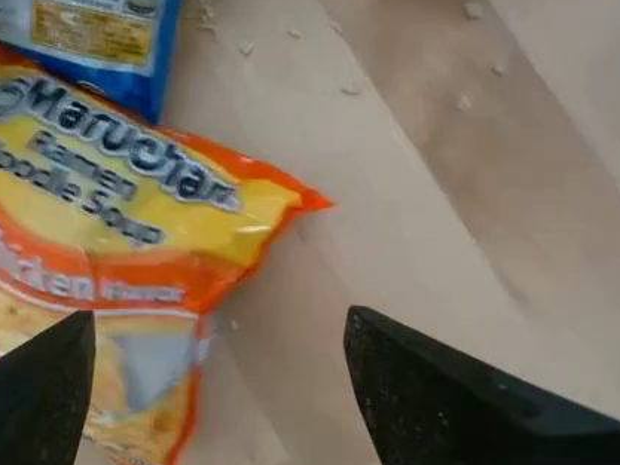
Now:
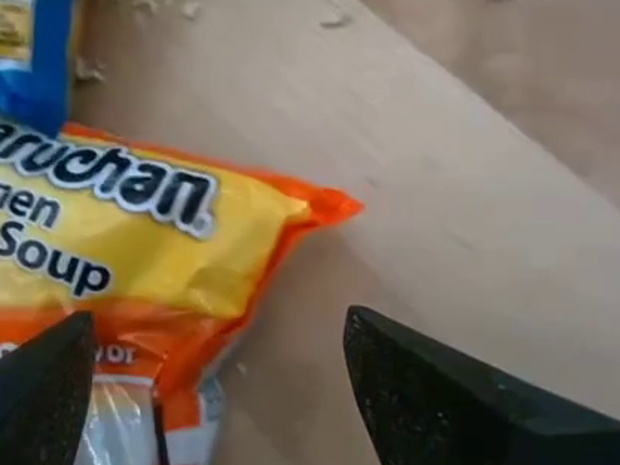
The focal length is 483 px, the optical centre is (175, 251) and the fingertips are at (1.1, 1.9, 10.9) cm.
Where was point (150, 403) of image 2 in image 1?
[193, 330]
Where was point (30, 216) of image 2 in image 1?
[114, 190]
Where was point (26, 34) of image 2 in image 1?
[147, 48]
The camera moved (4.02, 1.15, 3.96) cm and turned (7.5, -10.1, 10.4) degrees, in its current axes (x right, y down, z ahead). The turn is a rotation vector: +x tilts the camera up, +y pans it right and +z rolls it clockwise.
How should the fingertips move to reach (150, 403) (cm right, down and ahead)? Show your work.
Same point in image 1: (193, 330)
Lens distortion: small
Without the rotation = (193, 330) rotated by (-7.5, 10.1, -10.4) degrees = (302, 387)
Shift in x = 302 - 150 = 152 px
Pixels from centre = 302 - 175 = 127 px
Depth = (focal length · move right - pixels from centre · move ahead) / shift = (483 · 4.02 - 127 · 3.96) / 152 = (1941.66 - 502.92) / 152 = 1438.74 / 152 = 9.5 cm
Right of the camera = (x - centre x) · depth / focal length = (150 - 175) · 9.5 / 483 = -0.5 cm
Down from the camera = (y - centre y) · depth / focal length = (403 - 251) · 9.5 / 483 = 3.0 cm
From the fingertips = (right, down, depth) - fingertips = (-0.5, 3.0, 9.5) - (1.1, 1.9, 10.9) = (-1.6, 1.1, -1.4) cm
If I closed now, would that point be between the fingertips? yes
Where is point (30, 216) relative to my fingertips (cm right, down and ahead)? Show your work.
Same point in image 1: (114, 190)
Lens distortion: small
Without the rotation = (114, 190) rotated by (-7.5, 10.1, -10.4) degrees = (195, 258)
Shift in x = 195 - 30 = 165 px
Pixels from centre = 195 - 175 = 20 px
Depth = (focal length · move right - pixels from centre · move ahead) / shift = (483 · 4.02 - 20 · 3.96) / 165 = (1941.66 - 79.2) / 165 = 1862.46 / 165 = 11.3 cm
Right of the camera = (x - centre x) · depth / focal length = (30 - 175) · 11.3 / 483 = -3.4 cm
Down from the camera = (y - centre y) · depth / focal length = (216 - 251) · 11.3 / 483 = -0.8 cm
From the fingertips = (right, down, depth) - fingertips = (-3.4, -0.8, 11.3) - (1.1, 1.9, 10.9) = (-4.5, -2.7, 0.4) cm
If I closed now, would that point be between the fingertips? no
